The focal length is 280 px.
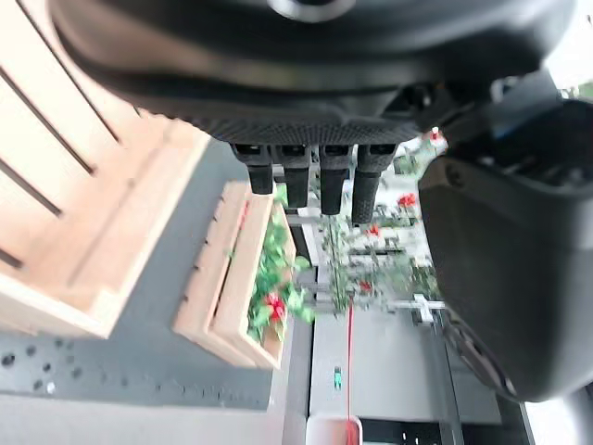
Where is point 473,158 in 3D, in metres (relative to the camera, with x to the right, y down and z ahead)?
(0.038, -0.017, 0.065)

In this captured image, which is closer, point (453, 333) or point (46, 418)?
point (453, 333)

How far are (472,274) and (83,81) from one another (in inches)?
18.52

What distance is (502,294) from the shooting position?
0.236ft

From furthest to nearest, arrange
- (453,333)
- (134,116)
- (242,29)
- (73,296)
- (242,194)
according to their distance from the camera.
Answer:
(242,194), (134,116), (73,296), (453,333), (242,29)

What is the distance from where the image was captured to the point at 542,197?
0.054 metres

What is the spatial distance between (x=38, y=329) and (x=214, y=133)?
0.319 m

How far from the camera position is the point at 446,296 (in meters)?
0.096

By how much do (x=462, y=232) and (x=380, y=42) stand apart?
5.2cm

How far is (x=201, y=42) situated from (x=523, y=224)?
0.070m

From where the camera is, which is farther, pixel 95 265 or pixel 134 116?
pixel 134 116

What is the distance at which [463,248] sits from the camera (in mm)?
77

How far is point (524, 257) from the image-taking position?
0.063m

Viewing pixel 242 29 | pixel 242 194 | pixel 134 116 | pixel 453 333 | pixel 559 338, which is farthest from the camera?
pixel 242 194

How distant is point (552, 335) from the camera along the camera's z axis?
0.223 feet

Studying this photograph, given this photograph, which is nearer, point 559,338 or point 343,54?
point 343,54

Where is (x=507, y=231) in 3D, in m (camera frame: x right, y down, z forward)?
(0.045, 0.000, 0.063)

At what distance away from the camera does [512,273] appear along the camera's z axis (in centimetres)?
6.7

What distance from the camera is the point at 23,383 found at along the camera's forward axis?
0.963 ft

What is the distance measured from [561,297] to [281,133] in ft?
0.245

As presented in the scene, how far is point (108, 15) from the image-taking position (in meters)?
0.041

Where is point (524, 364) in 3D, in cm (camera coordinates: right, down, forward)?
(5.9, 3.7, 7.7)
